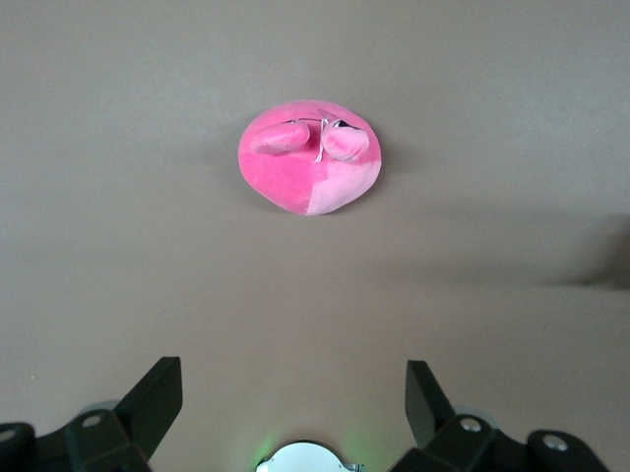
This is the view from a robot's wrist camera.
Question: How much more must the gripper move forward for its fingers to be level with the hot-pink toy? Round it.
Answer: Something like 27 cm.

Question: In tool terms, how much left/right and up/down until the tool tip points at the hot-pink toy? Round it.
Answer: 0 cm to the right and 13 cm up, roughly.

